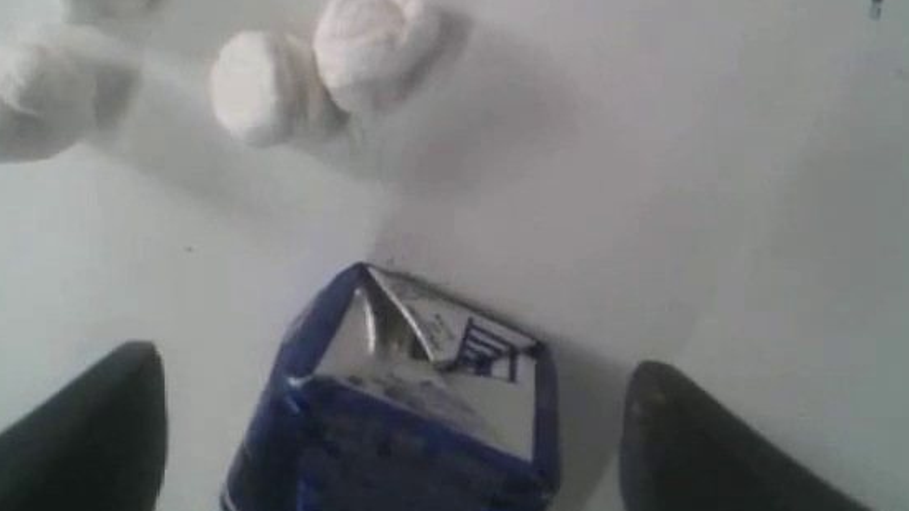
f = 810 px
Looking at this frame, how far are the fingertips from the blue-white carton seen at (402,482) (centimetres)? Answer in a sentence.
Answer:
Measured at the fingertips, my distance to the blue-white carton seen at (402,482) is 1.0 centimetres.
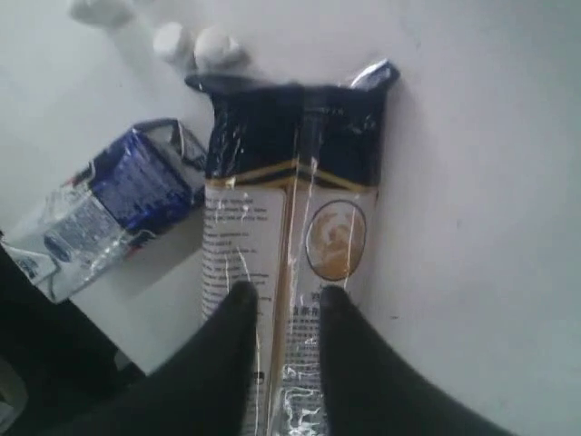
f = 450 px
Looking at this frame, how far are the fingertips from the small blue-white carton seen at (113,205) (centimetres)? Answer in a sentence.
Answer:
Measured at the fingertips, my distance to the small blue-white carton seen at (113,205) is 11.4 centimetres.
